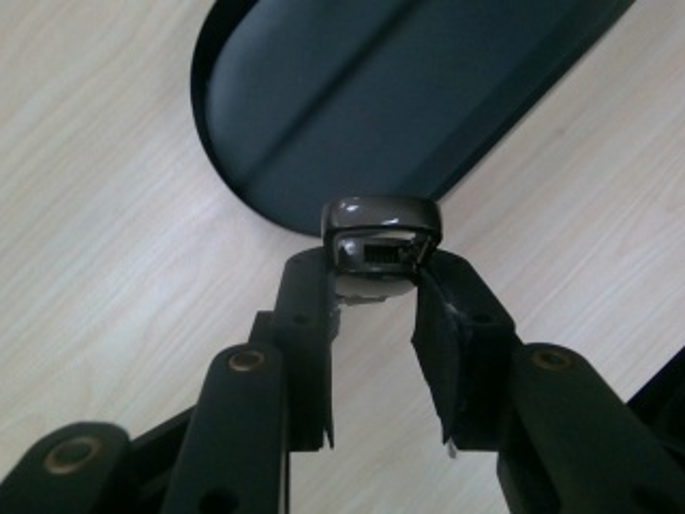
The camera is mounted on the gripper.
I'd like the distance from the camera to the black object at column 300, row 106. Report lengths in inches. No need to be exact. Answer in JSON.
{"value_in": 10}

